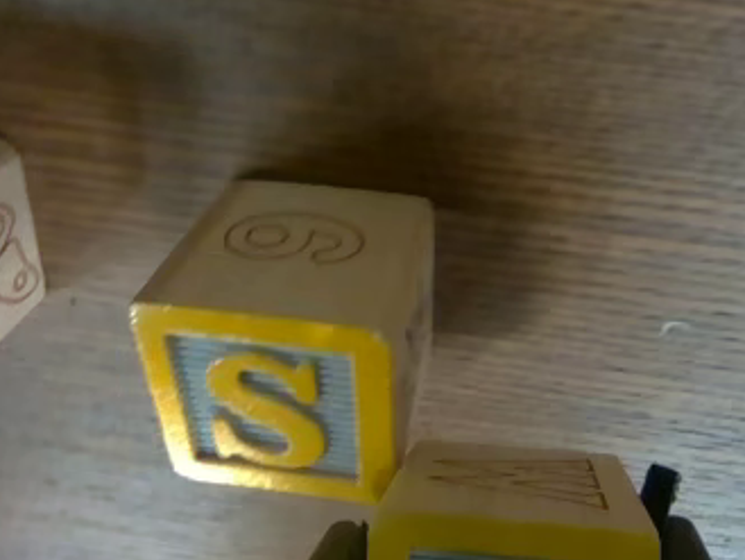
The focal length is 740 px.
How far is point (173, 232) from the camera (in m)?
0.11
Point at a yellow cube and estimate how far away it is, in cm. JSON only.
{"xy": [284, 304], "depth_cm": 8.3}
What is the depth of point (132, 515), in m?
0.16
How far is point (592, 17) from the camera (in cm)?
8.8
